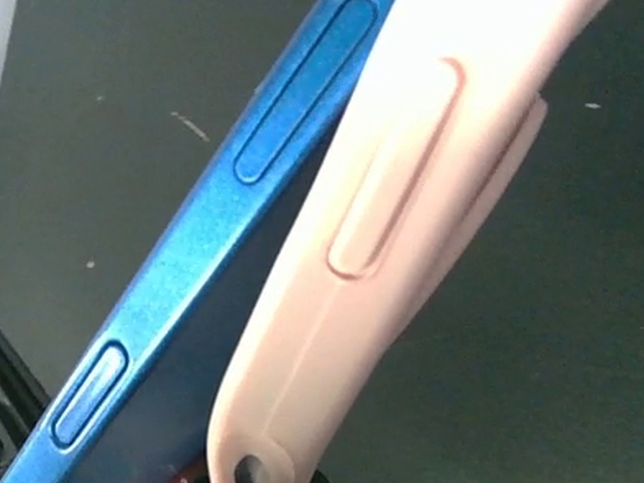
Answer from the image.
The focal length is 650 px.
- depth reading for the point at x=546, y=314: 0.210 meters
- the case at x=444, y=133 observed depth: 0.051 meters
- nearest to cam (the phone at x=199, y=314|the point at x=426, y=347): the phone at x=199, y=314
- camera range to the point at x=209, y=245: 0.061 meters
- the point at x=94, y=232 depth: 0.416 meters
- further back: the point at x=107, y=33 or the point at x=202, y=357: the point at x=107, y=33
- the point at x=615, y=322 camera depth: 0.196 meters
